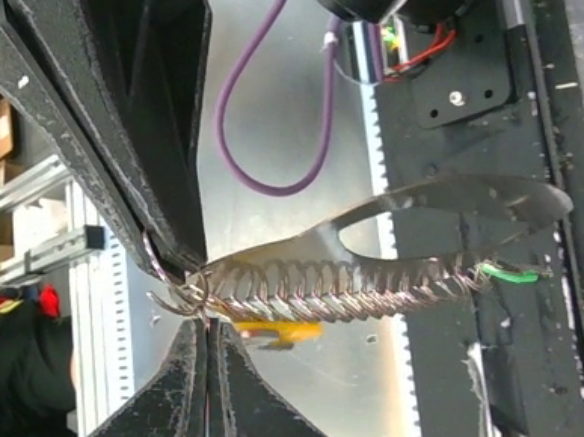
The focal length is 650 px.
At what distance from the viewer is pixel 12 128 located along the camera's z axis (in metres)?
2.642

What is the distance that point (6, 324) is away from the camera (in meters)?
1.032

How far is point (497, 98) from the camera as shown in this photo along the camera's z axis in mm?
453

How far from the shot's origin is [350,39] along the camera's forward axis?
1.788ft

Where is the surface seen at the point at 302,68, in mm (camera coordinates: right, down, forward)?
(7, -130, 578)

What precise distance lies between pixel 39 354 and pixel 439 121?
2.455 feet

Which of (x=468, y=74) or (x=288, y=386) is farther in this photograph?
(x=288, y=386)

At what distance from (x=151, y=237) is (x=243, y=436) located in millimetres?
70

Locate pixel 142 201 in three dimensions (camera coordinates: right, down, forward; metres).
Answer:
(-0.032, -0.004, 0.138)

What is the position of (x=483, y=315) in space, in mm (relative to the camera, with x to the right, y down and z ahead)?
(127, 66, 452)

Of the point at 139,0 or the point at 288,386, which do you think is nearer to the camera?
the point at 139,0

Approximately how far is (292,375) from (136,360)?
0.744 ft

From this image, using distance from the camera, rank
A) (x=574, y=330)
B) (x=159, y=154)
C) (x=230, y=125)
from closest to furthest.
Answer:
(x=159, y=154) < (x=574, y=330) < (x=230, y=125)

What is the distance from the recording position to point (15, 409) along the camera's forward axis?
1027 mm

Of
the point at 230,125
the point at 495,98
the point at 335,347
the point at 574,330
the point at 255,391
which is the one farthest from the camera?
the point at 230,125

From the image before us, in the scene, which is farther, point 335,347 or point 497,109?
point 335,347

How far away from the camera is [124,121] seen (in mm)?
136

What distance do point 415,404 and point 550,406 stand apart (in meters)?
0.094

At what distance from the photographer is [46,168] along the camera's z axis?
0.817m

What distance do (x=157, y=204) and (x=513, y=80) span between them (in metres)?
0.371

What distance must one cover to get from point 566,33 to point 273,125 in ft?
0.813

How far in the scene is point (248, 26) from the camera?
62.9cm

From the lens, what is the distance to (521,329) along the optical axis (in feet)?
1.426
